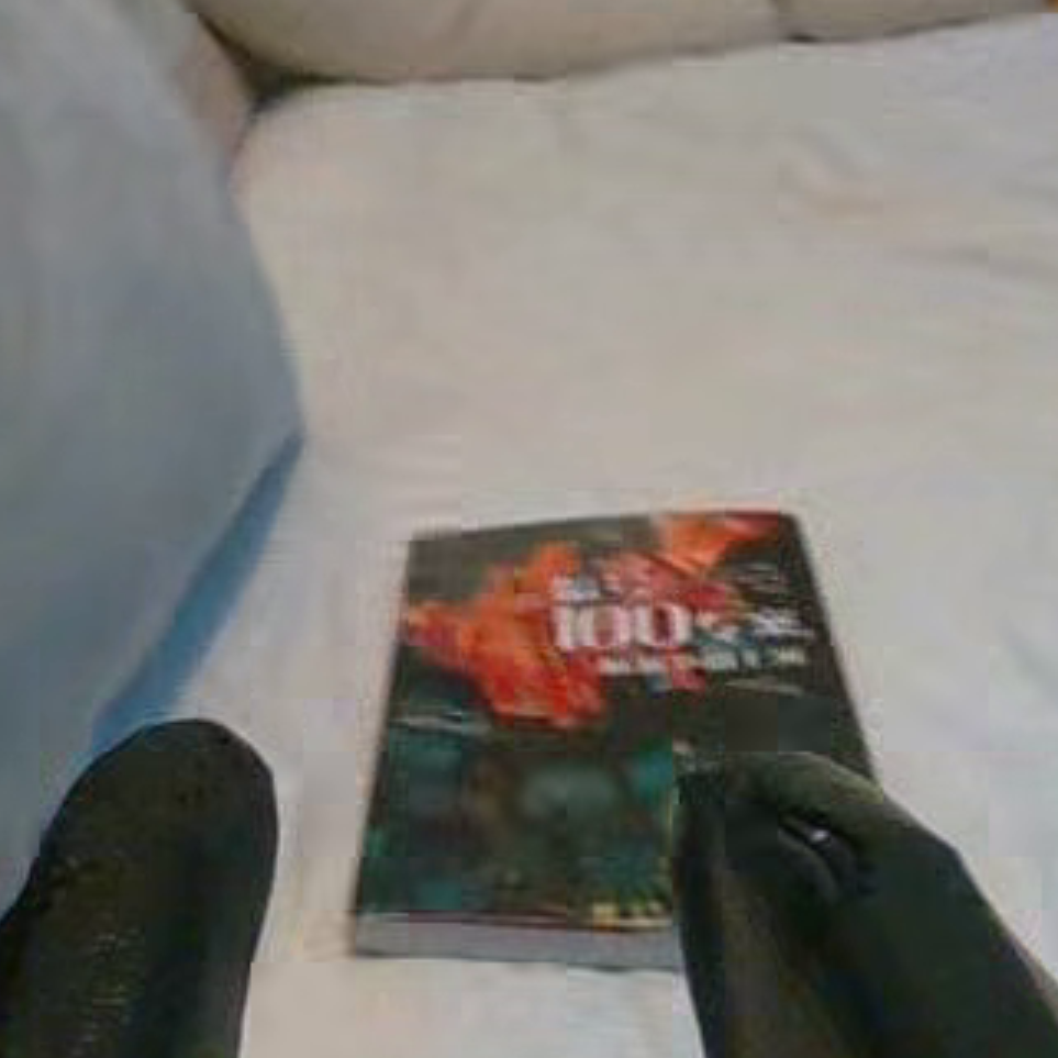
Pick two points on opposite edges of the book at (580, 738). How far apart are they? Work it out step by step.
True size ≈ 14.6 cm
Edge pixels: (383, 738), (861, 738)
Size in pixels = 861 − 383 = 478 px
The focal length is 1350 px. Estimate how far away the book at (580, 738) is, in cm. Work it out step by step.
Depth = focal length × true size ÷ size in pixels = 1350 × 14.6 ÷ 478 = 41.2 cm
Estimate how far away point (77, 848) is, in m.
0.084
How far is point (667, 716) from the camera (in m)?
0.424
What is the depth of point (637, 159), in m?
0.936
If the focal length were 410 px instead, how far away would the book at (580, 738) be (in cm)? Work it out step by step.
Depth = focal length × true size ÷ size in pixels = 410 × 14.6 ÷ 478 = 12.5 cm
